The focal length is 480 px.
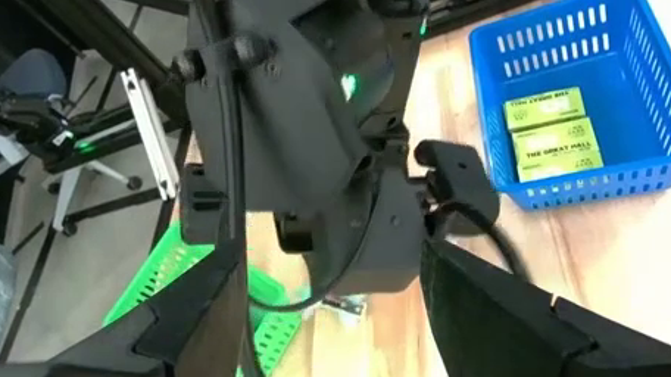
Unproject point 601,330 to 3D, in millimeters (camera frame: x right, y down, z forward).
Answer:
(37, 20, 70)

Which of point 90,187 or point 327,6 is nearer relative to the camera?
point 327,6

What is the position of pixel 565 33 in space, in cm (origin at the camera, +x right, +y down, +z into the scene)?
(17.7, -12.0, 37.9)

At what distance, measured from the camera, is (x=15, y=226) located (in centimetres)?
245.6

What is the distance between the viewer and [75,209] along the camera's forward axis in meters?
2.252

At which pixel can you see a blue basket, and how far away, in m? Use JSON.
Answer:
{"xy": [655, 162], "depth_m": 0.284}

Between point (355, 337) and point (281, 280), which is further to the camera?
point (281, 280)

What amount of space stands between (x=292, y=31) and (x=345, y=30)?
0.078 feet

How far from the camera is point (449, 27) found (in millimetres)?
476

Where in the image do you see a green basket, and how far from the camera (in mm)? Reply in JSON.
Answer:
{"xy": [158, 268], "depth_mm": 422}

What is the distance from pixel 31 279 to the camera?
2126 millimetres

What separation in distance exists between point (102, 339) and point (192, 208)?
0.189 m

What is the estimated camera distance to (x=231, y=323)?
8.6cm

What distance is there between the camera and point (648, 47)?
33.2cm

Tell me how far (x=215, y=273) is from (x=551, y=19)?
14.62 inches

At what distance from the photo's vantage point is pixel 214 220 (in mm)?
247

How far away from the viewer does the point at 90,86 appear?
2.912 meters

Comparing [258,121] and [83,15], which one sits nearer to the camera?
[258,121]

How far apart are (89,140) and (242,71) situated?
61.7 centimetres
